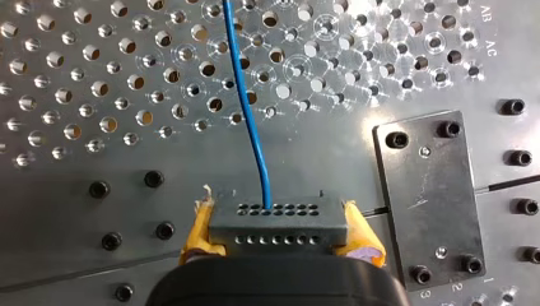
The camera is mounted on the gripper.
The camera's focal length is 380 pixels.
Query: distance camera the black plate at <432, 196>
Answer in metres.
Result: 0.224 metres
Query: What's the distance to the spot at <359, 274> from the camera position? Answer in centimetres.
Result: 8.0 centimetres
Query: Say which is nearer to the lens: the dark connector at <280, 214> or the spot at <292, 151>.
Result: the dark connector at <280, 214>
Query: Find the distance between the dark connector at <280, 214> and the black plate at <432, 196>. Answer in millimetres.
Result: 142 millimetres
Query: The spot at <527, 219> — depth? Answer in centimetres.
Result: 23.3 centimetres
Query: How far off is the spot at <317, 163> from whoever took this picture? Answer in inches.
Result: 8.8 inches
